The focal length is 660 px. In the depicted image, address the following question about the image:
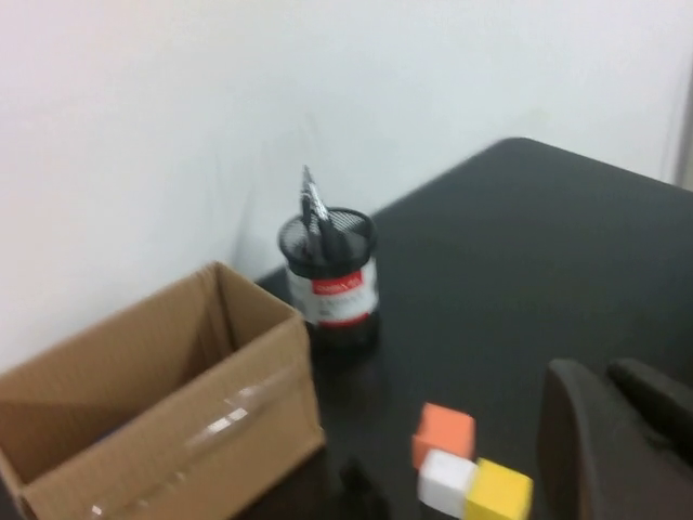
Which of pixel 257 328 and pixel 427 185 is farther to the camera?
pixel 427 185

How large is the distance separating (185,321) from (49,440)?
0.132 metres

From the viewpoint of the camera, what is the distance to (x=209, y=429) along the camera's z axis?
42.4 centimetres

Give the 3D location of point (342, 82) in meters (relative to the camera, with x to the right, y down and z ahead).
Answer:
(0.000, -0.204, 0.702)

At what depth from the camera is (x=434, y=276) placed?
2.263 feet

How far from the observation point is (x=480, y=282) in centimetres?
67.2

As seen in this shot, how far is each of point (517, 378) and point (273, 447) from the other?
22.0 centimetres

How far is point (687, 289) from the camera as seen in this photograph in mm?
626

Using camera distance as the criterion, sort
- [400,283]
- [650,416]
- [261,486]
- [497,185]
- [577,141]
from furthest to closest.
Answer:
[577,141], [497,185], [400,283], [261,486], [650,416]

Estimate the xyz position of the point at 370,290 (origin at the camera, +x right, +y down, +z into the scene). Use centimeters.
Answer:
(2.6, 1.5, 61.4)

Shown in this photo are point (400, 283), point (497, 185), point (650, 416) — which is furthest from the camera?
point (497, 185)

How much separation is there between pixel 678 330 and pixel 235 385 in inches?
15.72

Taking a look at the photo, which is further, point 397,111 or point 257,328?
point 397,111

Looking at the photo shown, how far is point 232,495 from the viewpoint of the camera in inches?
18.46

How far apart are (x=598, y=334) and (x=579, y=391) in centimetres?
53.6

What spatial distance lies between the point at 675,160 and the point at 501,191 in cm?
63.2

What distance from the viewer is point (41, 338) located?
599 mm

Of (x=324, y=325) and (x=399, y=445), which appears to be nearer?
(x=399, y=445)

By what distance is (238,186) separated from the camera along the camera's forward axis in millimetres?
669

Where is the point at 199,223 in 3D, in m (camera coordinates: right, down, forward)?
(-0.143, -0.051, 0.657)

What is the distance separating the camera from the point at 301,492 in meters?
0.499

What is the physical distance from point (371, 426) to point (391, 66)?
40.8 centimetres

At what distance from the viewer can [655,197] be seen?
757 millimetres
